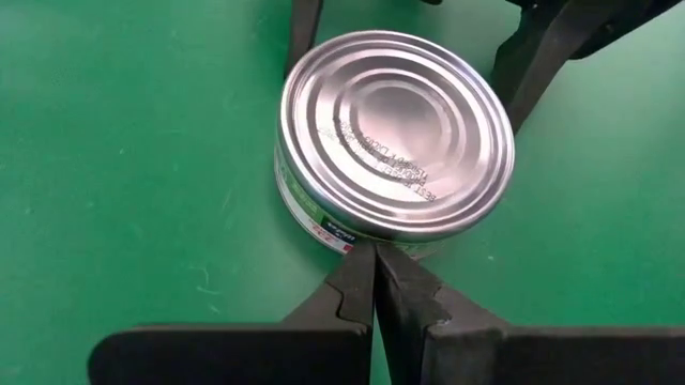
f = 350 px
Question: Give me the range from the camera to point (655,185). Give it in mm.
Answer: 164 millimetres

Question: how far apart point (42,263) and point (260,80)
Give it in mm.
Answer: 100 millimetres

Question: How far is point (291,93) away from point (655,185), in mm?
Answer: 177 millimetres

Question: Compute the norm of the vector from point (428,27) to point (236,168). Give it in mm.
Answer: 126 millimetres

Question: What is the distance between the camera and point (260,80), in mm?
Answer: 148 millimetres

